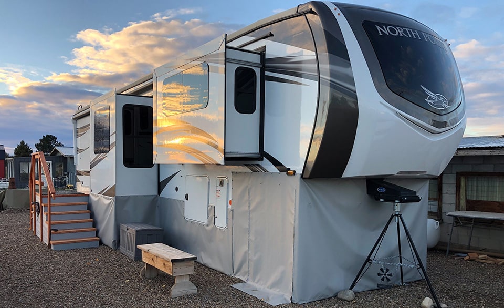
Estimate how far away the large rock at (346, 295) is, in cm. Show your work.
Edge pixels: (336, 295), (355, 295)
Real span ~ 20.4 cm
Span in pixels = 355 - 336 = 19 px
Focal length ~ 410 px
Depth = focal length * real span / span in pixels = 410 * 20.4 / 19 = 440.2 cm
